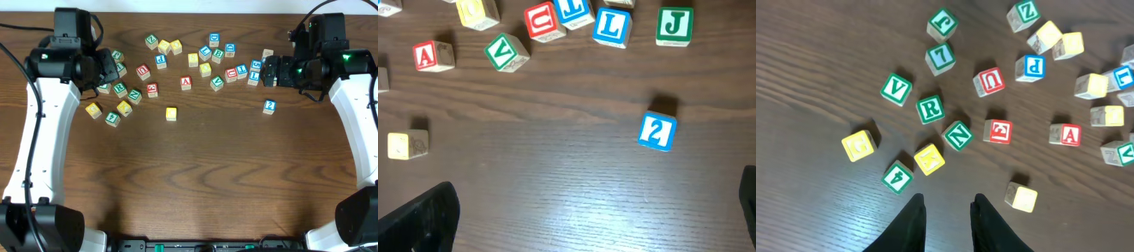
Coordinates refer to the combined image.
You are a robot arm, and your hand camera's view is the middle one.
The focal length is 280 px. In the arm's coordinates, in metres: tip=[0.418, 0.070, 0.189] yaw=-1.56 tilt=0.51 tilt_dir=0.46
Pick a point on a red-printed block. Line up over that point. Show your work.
Red-printed block: at (543, 21)
Going straight down, the gripper lands at: (635, 135)
Error right in the picture ≈ -0.088 m
Error up in the picture ≈ 0.114 m
Picture right, in the arm's axes = (cos(yaw), sin(yaw)) = (cos(-1.56), sin(-1.56)) = (0.011, -1.000)
Picture up, in the arm's axes = (-sin(yaw), cos(yaw)) = (1.000, 0.011)
Move = error right × picture right + error up × picture up = -0.088 × (0.011, -1.000) + 0.114 × (1.000, 0.011) = (0.113, 0.089) m
Goal = tip + move = (0.418, 0.070) + (0.113, 0.089) = (0.531, 0.159) m
Distance to move = √(0.113² + 0.089²) = 0.144 m
Lined up before the move (within 0.02 m)? 0.144 ≥ 0.02, so no
